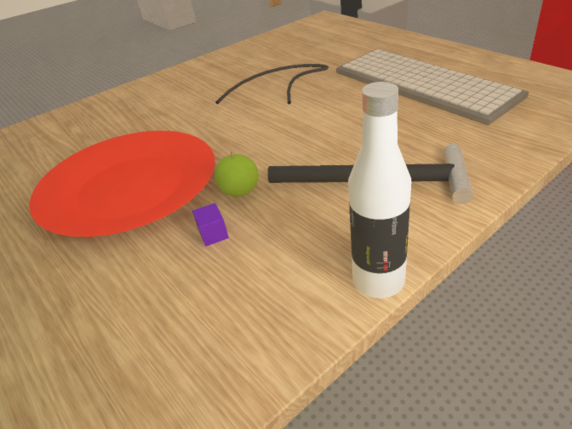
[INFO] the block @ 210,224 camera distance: 22.9 inches
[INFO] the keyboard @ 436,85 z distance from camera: 33.2 inches
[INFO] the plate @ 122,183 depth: 28.8 inches
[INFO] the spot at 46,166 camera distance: 31.8 inches
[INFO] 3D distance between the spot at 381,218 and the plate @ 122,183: 18.2 inches
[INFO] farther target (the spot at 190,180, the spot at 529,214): the spot at 529,214
